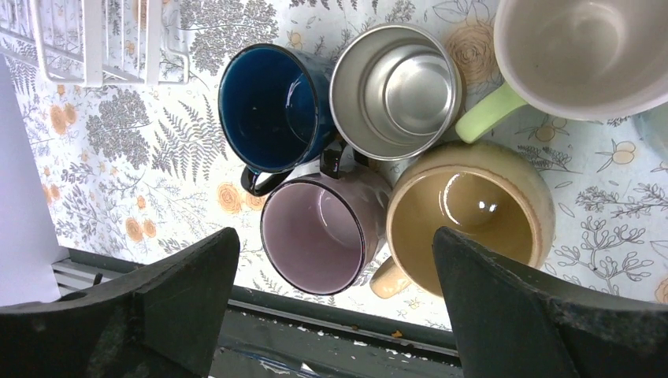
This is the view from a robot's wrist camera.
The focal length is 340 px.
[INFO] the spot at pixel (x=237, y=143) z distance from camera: 10 inches
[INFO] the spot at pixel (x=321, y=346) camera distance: 15 inches
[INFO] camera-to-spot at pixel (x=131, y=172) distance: 19 inches
